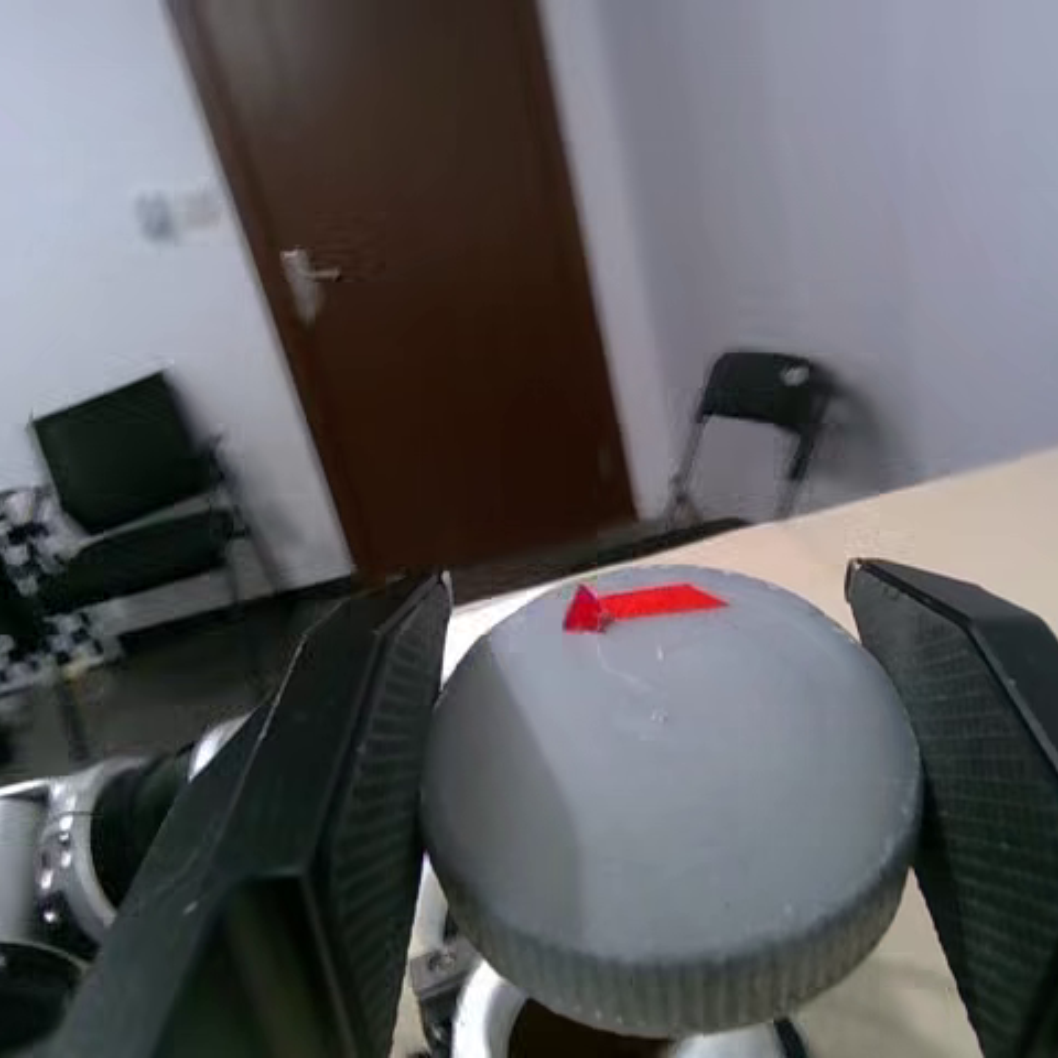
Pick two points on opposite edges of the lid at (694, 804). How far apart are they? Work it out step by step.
Physical size: about 4.3 cm
Edge pixels: (426, 771), (916, 832)
Size in the image = sqrt((916 - 426)^2 + (832 - 771)^2) = 494 px
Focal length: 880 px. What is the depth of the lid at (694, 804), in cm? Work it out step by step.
Distance = focal length * physical size / size in the image = 880 * 4.3 / 494 = 7.7 cm
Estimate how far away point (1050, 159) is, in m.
0.845
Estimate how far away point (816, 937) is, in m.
0.067
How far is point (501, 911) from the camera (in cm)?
7.1
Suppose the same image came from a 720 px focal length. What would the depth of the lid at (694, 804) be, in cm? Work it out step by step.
Distance = focal length * physical size / size in the image = 720 * 4.3 / 494 = 6.3 cm
